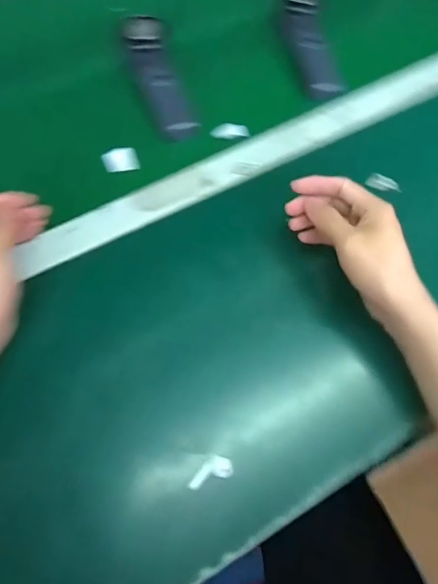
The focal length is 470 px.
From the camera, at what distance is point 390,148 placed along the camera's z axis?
869mm

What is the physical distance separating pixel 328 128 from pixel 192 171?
0.173m

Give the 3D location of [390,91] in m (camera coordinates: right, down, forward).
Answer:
(0.218, -0.257, 0.537)

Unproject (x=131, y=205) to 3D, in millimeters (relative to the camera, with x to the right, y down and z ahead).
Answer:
(-94, -100, 507)

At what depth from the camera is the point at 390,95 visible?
0.536 metres

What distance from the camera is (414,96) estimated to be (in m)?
0.535

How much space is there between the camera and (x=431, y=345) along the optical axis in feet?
1.189

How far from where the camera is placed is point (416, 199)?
2.811 feet

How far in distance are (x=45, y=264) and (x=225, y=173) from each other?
20.9cm

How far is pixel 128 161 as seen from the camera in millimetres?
528

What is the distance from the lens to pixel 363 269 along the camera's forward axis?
0.373 metres

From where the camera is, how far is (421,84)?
53.5 cm

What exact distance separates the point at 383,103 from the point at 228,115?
427 mm

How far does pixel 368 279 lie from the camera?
374 millimetres

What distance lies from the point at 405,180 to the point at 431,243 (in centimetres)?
13.3

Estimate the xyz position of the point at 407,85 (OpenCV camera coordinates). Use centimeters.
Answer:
(24.2, -26.7, 53.9)
